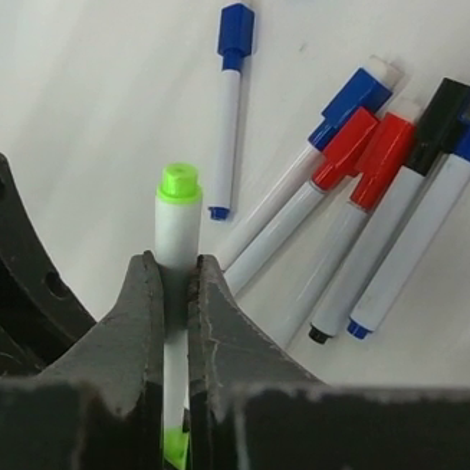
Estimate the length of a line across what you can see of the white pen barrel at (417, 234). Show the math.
Actual size ≈ 6.7 cm
Edge pixels: (361, 327), (463, 160)
Size in the image = √((463 − 361)² + (327 − 160)²) = 196 px
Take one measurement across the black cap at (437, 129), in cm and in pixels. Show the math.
Actual size ≈ 3.2 cm
Edge pixels: (417, 171), (460, 83)
Size in the image = √((460 − 417)² + (171 − 83)²) = 98 px
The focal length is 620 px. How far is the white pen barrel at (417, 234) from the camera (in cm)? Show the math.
Depth = focal length × actual size / size in the image = 620 × 6.7 / 196 = 21.2 cm
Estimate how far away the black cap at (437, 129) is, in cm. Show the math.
Depth = focal length × actual size / size in the image = 620 × 3.2 / 98 = 20.2 cm
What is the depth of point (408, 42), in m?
0.239
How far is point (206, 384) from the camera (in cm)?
7.5
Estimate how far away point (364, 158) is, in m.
0.229
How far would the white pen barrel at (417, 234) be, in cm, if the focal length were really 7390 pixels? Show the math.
Depth = focal length × actual size / size in the image = 7390 × 6.7 / 196 = 252.6 cm
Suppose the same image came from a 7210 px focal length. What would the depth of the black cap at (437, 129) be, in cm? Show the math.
Depth = focal length × actual size / size in the image = 7210 × 3.2 / 98 = 235.4 cm
